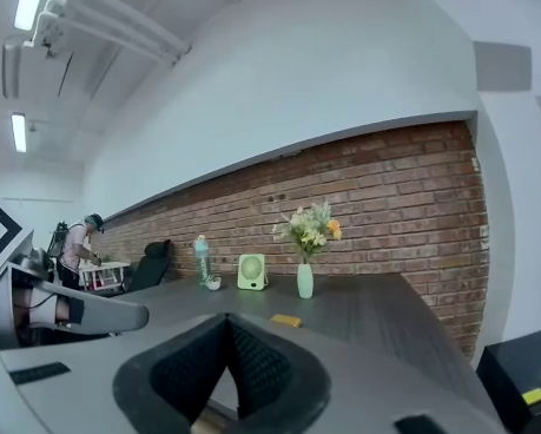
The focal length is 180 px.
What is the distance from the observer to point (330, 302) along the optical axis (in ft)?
1.859

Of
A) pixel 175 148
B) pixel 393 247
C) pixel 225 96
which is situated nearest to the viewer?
pixel 393 247

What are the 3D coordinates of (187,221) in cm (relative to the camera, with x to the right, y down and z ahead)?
(-65.7, 2.8, 132.1)

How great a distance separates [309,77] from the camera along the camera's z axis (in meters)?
0.829

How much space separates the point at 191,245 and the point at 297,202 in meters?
0.882

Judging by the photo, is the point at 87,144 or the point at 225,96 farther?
the point at 87,144

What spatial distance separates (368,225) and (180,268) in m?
1.385

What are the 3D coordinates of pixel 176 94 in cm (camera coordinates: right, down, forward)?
(-76.7, -109.2, 125.3)

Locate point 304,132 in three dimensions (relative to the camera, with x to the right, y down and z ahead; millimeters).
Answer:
(174, -407, 841)

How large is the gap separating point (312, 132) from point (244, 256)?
676 millimetres

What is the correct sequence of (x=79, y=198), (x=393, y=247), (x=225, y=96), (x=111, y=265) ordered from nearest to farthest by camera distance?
(x=393, y=247) < (x=225, y=96) < (x=111, y=265) < (x=79, y=198)

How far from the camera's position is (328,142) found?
926mm

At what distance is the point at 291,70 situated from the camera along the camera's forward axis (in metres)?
0.865

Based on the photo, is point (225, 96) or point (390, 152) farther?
point (225, 96)

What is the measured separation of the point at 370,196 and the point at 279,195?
0.471m

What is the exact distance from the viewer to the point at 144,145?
1422 mm

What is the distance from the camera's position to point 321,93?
0.807 meters

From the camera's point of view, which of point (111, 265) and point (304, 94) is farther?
point (111, 265)

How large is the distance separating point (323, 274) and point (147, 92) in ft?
7.944

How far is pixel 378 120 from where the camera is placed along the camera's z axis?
0.709 meters

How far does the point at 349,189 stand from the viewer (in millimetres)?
883

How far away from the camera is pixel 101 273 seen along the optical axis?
58.20 inches

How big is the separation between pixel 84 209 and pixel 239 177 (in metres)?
3.996
